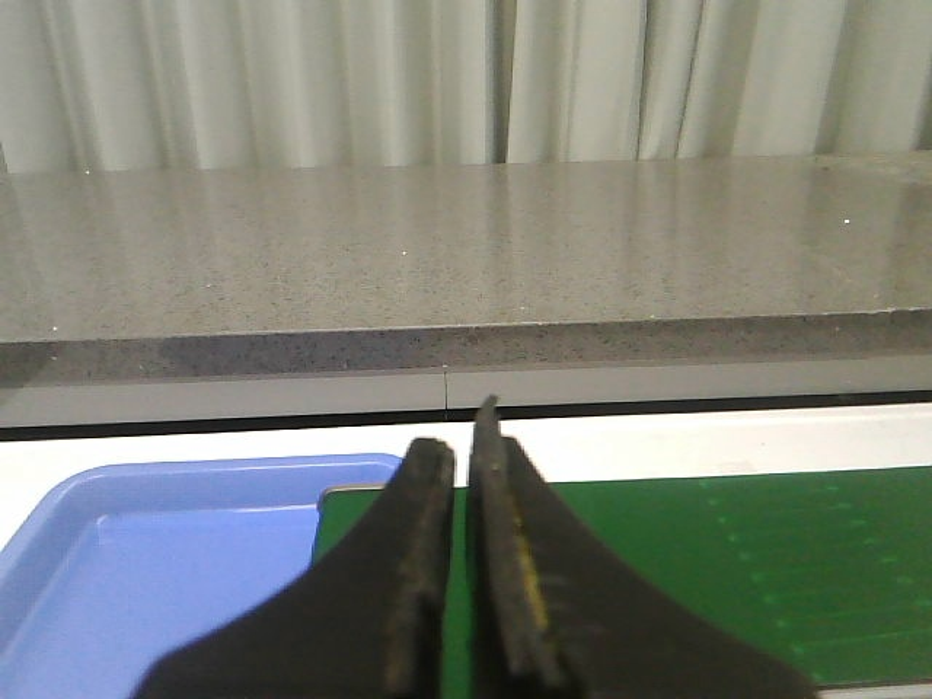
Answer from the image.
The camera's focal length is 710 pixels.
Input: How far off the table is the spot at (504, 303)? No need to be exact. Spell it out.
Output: Nine centimetres
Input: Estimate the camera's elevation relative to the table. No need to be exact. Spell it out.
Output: Thirty-six centimetres
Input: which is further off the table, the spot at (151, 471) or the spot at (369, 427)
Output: The spot at (151, 471)
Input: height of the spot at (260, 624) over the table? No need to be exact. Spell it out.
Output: Thirty centimetres
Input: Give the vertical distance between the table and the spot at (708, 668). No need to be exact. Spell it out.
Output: Thirty centimetres
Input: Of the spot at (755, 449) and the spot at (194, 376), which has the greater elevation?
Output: The spot at (194, 376)
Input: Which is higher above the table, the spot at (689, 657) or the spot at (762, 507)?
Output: The spot at (689, 657)
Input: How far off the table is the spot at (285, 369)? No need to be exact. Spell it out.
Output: Six centimetres
